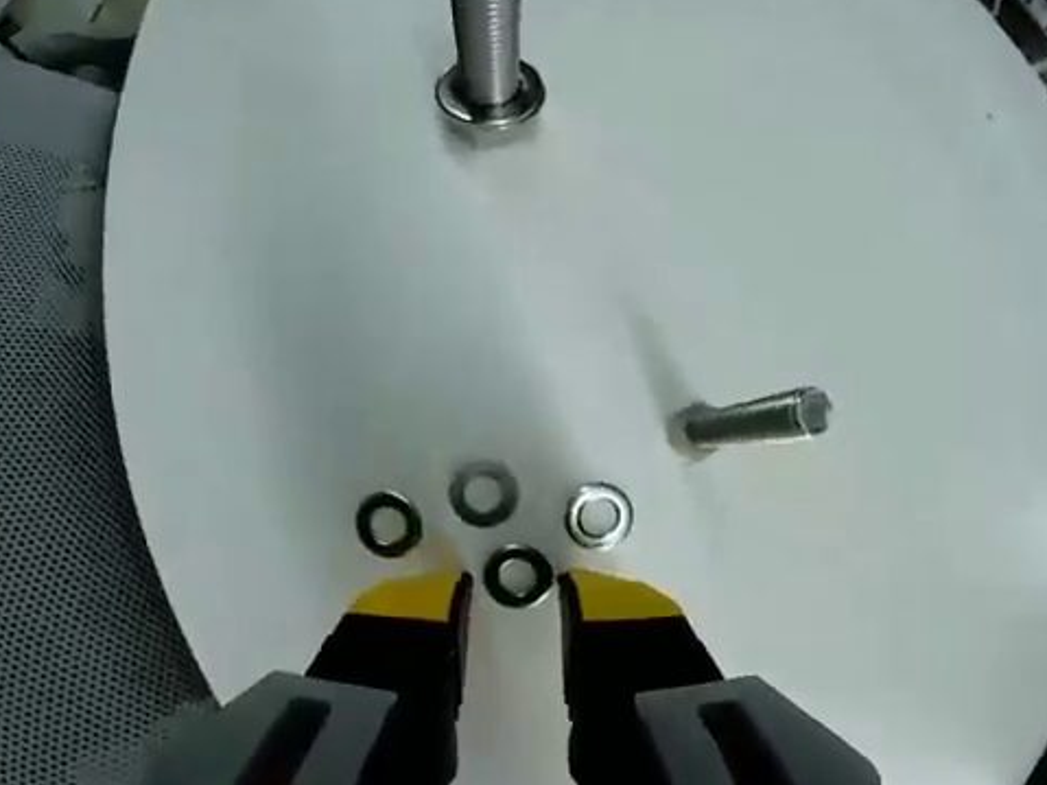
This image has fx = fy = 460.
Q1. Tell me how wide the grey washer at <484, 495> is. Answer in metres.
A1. 0.020 metres

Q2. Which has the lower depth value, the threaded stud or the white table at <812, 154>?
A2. The threaded stud

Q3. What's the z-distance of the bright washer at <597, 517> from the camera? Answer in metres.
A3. 0.126 metres

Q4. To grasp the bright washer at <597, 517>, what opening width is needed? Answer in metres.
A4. 0.019 metres

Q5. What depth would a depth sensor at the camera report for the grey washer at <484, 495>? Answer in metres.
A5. 0.128 metres

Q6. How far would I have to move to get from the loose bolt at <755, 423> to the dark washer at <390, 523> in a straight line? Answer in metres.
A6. 0.100 metres

